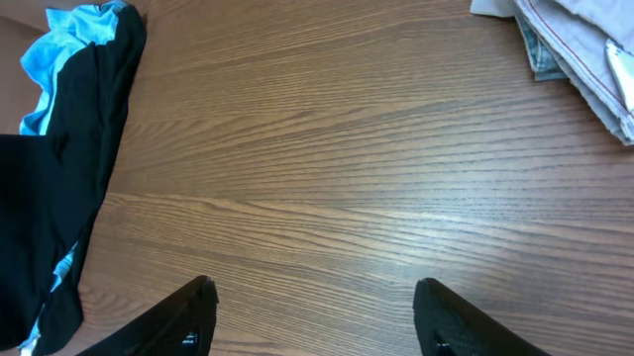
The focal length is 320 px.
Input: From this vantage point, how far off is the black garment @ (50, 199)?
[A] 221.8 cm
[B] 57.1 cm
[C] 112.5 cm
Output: [B]
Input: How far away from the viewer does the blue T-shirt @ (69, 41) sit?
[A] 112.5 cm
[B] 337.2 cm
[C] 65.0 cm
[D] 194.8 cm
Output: [C]
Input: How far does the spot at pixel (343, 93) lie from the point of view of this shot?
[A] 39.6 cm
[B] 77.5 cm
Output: [A]
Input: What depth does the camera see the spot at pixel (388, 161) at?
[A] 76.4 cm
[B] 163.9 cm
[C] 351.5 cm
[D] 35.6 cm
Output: [D]
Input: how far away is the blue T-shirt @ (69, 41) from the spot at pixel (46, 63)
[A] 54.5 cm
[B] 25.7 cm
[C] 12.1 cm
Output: [C]
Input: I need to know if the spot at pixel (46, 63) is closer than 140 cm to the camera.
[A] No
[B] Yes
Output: [B]
